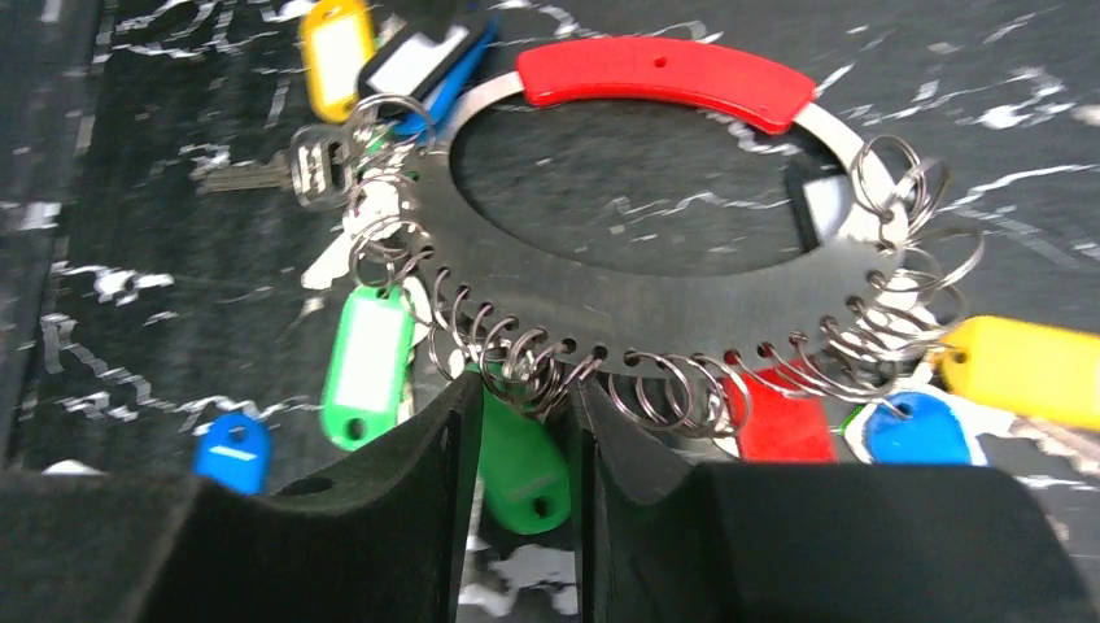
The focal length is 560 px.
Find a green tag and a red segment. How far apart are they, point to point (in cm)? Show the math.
Green tag: at (369, 366), depth ≈ 15.8 cm
Red segment: at (632, 68), depth ≈ 15.5 cm
Gap in the image plane ≈ 11.1 cm
Depth gap = 15.8 - 15.5 = 0.3 cm
Straight-line distance = √(gap in the image plane² + depth gap²) = √(11.1² + 0.3²) = 11.1 cm
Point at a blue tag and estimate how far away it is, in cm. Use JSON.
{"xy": [235, 444], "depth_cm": 16.8}
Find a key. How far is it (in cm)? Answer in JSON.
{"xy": [249, 175], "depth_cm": 17.9}
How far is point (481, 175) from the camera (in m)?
0.166
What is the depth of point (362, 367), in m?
0.158
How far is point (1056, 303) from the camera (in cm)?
13.7
